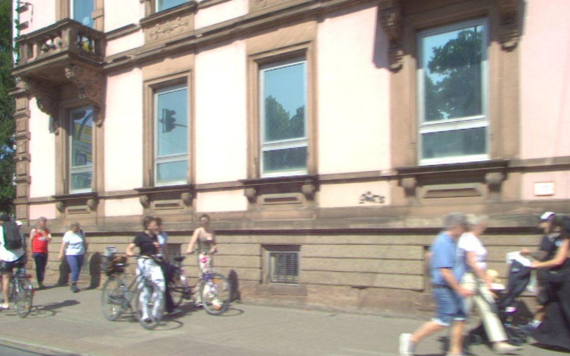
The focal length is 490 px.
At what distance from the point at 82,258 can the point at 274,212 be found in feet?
17.5

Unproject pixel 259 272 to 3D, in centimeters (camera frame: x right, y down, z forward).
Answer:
(-53, 184, 987)

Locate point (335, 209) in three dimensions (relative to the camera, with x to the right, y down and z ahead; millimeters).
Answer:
(926, 571, 9187)

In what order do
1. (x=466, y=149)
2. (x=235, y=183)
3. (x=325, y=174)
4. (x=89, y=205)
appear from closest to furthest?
(x=466, y=149), (x=325, y=174), (x=235, y=183), (x=89, y=205)

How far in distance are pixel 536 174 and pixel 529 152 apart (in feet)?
1.16

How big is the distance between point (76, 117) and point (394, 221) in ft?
31.6

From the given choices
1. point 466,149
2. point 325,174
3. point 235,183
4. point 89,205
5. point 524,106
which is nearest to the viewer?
point 524,106

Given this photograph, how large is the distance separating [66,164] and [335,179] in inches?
321

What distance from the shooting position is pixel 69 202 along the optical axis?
13250 millimetres

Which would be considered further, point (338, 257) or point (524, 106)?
point (338, 257)

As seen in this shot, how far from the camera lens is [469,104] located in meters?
9.23

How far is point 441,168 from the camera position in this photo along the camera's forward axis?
26.5 ft

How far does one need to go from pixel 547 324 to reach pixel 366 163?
3924 millimetres

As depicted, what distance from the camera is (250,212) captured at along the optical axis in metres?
10.1

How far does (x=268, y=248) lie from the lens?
993 cm

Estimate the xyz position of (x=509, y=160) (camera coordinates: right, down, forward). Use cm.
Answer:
(341, -25, 771)

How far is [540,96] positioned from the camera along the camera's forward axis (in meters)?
7.71

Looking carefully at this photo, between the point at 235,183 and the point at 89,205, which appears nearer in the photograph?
the point at 235,183

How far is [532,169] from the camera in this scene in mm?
7658

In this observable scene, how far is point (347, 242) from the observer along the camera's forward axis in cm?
895

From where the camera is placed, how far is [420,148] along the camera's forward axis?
8657 mm

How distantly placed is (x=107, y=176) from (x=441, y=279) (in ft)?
31.4

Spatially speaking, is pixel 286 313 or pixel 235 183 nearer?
pixel 286 313
